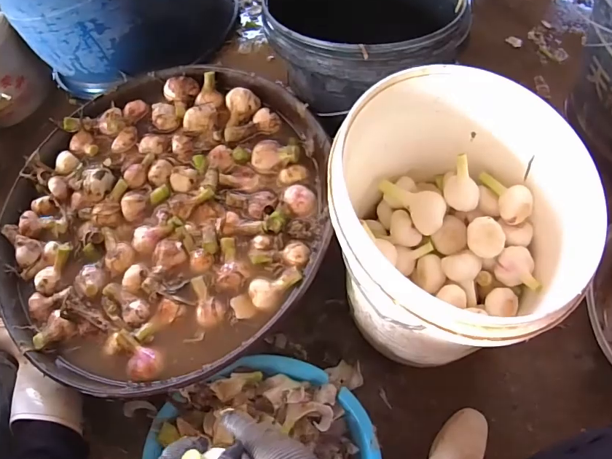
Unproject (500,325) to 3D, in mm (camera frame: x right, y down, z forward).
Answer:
(186, 82, 390)

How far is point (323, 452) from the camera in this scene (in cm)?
59.1

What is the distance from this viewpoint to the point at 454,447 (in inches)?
23.69

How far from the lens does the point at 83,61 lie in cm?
94.2

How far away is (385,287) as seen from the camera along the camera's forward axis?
0.418m

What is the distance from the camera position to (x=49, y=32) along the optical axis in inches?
33.04

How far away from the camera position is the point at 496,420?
66.9 centimetres

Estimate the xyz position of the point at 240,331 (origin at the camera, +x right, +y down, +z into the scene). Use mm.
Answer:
(-92, 143, 620)

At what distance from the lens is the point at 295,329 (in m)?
0.766

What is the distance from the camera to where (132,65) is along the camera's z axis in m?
0.989

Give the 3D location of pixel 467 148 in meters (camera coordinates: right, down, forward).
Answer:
(0.236, -0.119, 0.619)

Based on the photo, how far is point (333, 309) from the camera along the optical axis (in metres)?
0.759
